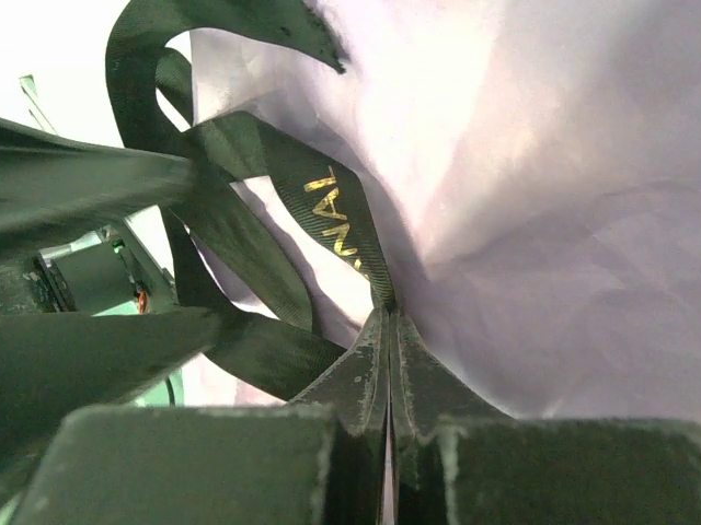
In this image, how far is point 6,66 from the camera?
0.598 meters

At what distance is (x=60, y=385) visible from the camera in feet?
0.466

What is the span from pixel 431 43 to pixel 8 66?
26.98 inches

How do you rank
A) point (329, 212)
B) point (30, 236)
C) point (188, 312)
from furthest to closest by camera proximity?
point (188, 312)
point (329, 212)
point (30, 236)

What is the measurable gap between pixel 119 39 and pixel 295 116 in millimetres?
69

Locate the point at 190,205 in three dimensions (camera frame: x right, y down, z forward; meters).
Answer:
(-0.064, -0.023, 0.197)

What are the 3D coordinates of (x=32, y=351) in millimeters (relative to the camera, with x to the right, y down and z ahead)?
(-96, 27, 151)

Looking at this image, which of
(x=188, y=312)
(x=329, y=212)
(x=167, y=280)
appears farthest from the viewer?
(x=167, y=280)

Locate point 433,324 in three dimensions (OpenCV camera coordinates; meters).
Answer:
(0.024, 0.017, 0.132)

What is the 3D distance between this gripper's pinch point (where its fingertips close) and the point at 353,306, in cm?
1.7

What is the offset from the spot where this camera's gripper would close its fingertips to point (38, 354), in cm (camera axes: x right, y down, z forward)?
(-10.6, 1.1, 0.2)

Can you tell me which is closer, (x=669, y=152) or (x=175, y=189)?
(x=669, y=152)

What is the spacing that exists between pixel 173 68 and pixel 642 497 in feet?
0.640

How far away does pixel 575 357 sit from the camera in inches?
3.78

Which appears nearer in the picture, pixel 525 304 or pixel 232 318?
pixel 525 304

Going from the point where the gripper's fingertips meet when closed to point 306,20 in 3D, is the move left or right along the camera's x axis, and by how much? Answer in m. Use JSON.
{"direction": "left", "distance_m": 0.024}

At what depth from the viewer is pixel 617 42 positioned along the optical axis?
6.4 cm

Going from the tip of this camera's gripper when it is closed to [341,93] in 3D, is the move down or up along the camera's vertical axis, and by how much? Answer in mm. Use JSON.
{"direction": "up", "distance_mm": 61}

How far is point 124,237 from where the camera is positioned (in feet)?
1.551

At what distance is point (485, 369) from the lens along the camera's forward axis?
4.81 inches

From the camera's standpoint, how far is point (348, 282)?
158 mm

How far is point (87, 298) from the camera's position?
17.55 inches

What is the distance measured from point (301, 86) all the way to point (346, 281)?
62 mm

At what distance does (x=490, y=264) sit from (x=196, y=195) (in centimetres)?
13.2

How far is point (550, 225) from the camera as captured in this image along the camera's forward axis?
0.089m

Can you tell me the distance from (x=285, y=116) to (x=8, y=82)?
0.632m

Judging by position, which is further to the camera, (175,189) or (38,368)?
(38,368)
